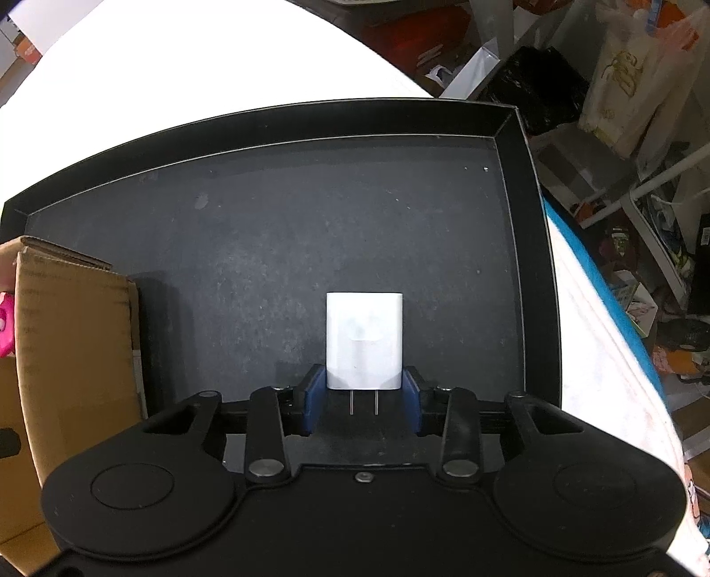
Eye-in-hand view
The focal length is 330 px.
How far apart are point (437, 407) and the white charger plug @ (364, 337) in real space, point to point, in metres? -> 0.064 m
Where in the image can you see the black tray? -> (311, 222)
